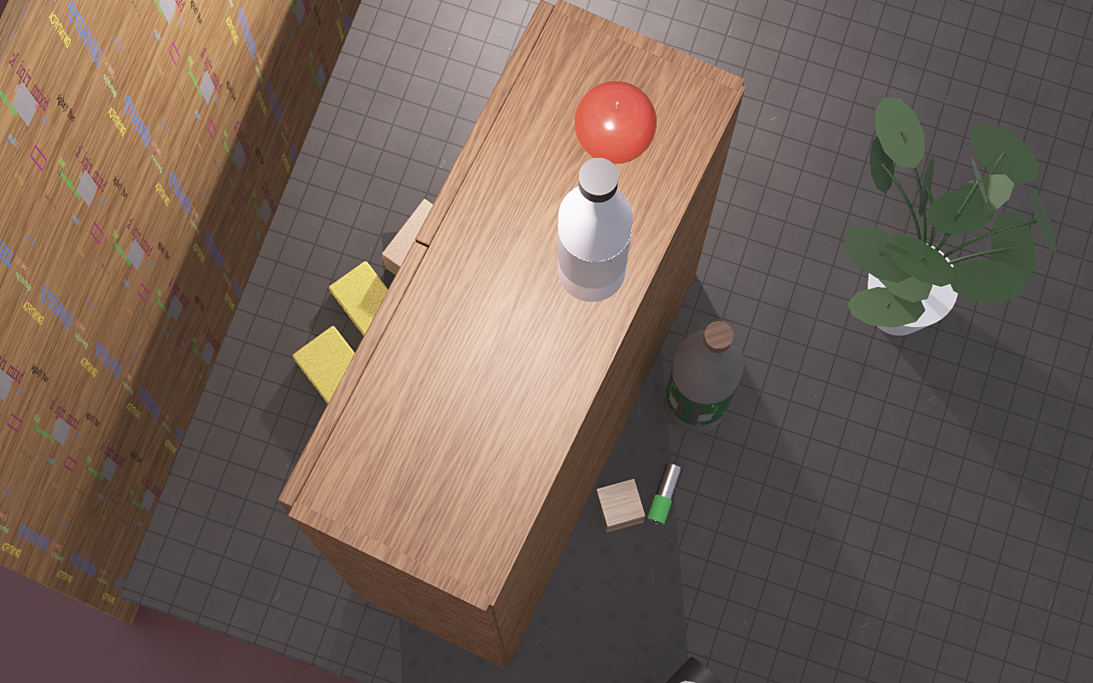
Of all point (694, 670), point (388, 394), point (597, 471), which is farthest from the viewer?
point (597, 471)

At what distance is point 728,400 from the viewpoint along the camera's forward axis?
1.978 metres

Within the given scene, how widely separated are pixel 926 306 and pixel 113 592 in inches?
48.27

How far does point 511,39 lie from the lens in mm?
2223

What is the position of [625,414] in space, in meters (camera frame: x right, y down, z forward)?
(0.092, 0.085, 2.027)

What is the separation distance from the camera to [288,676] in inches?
103.27

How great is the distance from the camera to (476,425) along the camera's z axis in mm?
1502

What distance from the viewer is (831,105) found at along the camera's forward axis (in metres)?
2.198

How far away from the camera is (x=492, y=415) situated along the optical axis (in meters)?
1.504

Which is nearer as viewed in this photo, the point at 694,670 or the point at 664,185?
the point at 664,185

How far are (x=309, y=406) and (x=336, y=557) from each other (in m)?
0.466

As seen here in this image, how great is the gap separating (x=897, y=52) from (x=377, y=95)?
660 mm

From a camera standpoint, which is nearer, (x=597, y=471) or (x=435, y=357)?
(x=435, y=357)

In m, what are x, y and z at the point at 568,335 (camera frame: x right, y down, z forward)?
(0.019, -0.006, 1.523)

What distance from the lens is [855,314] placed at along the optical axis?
1972 millimetres

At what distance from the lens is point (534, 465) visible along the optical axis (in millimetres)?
1493

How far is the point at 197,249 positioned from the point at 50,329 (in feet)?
1.479
